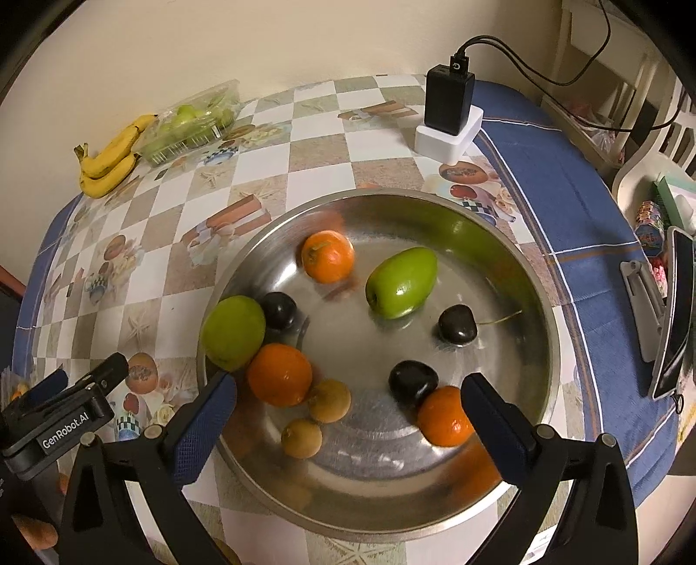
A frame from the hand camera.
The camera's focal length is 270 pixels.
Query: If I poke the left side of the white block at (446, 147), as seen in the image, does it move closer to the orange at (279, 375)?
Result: no
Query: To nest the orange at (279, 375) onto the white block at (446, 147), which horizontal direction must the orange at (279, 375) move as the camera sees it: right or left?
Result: right
